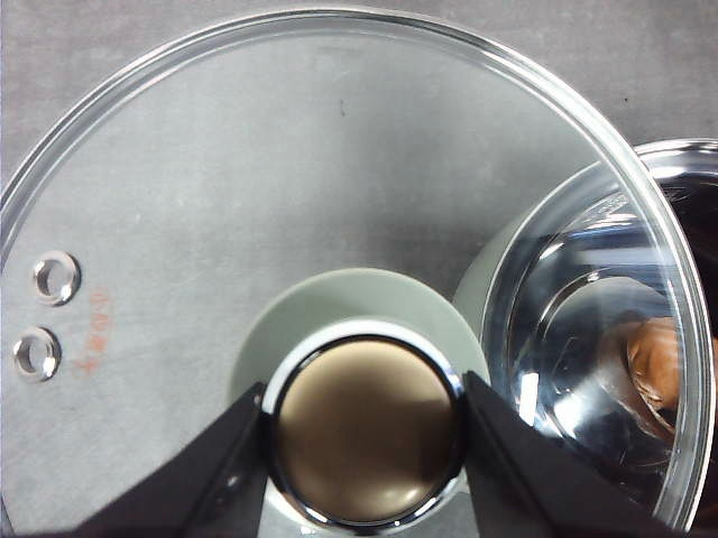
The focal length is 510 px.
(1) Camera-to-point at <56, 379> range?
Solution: 40.2 cm
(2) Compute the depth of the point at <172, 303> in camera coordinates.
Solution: 41.2 cm
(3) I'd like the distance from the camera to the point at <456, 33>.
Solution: 16.0 cm
